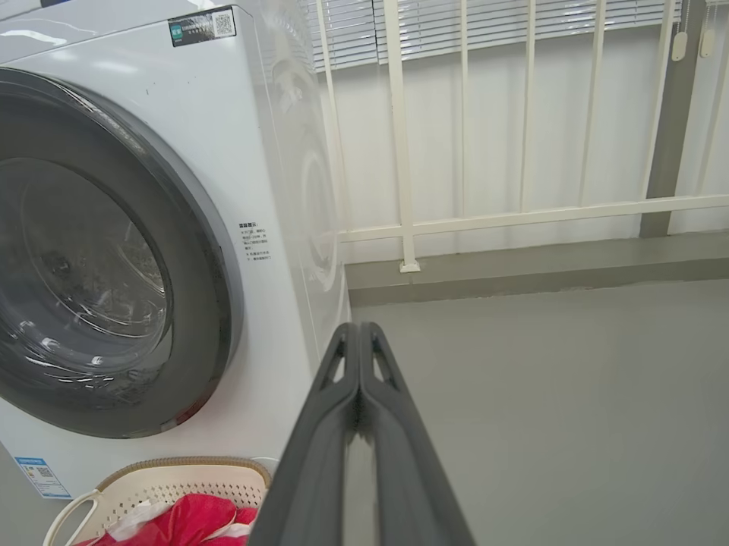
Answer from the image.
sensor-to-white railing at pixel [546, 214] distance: 1.256 m
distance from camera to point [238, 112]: 0.373 m
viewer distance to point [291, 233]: 0.455 m
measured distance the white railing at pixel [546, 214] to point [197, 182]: 1.165 m
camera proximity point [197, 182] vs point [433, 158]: point [197, 182]
